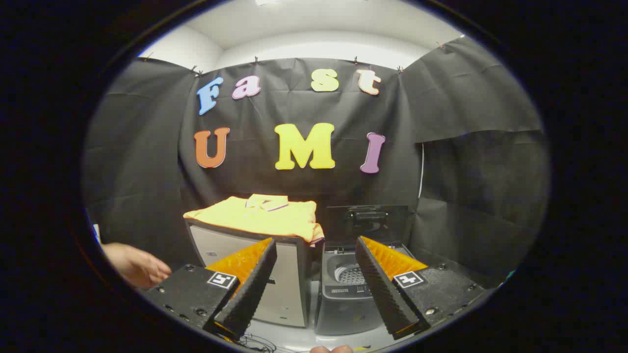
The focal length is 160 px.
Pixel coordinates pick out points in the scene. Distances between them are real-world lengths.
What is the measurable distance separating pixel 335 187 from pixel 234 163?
0.654 metres

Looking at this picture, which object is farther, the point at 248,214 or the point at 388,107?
the point at 388,107

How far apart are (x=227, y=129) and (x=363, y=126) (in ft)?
2.831

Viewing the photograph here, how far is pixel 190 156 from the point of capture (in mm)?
860

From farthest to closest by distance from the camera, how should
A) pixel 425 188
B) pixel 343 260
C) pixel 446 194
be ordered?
pixel 425 188
pixel 446 194
pixel 343 260

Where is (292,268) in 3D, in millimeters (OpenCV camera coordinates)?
(-71, 281, 362)

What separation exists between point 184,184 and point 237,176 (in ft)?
1.702

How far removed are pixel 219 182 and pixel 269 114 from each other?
0.606 metres

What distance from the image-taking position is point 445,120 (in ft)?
1.867

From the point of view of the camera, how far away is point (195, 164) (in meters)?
0.879

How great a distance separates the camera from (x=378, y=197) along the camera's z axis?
96.6 cm

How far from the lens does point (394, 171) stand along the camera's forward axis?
916mm

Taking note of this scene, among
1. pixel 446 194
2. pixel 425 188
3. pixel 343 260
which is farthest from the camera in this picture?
pixel 425 188

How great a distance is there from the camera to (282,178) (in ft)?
3.004

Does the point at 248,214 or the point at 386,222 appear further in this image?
the point at 386,222

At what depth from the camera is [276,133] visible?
2.821ft

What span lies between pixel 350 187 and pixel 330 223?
41.7cm

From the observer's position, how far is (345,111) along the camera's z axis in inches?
33.84

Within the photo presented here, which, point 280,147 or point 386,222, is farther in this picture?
point 280,147

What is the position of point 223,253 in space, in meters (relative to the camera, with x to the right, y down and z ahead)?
(-0.278, 0.251, 0.348)

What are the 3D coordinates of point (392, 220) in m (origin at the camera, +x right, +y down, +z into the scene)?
(0.303, 0.198, 0.580)

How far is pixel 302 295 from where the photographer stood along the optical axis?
383mm

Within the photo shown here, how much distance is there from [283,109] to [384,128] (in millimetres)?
643
